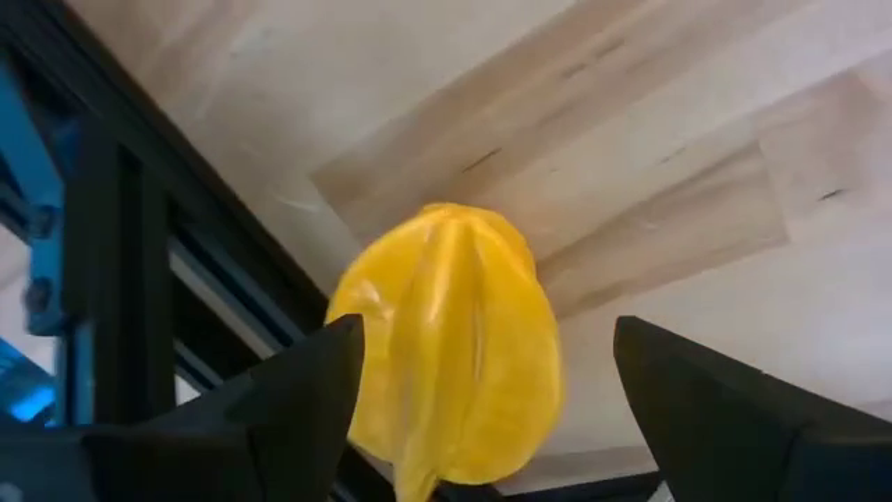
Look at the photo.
the black frame rail at (154, 321) forward offset from the fingertips along the gripper's pointing direction: 2.1 cm
the black frame rail at (154, 321) sideways correction: Left: 9.8 cm
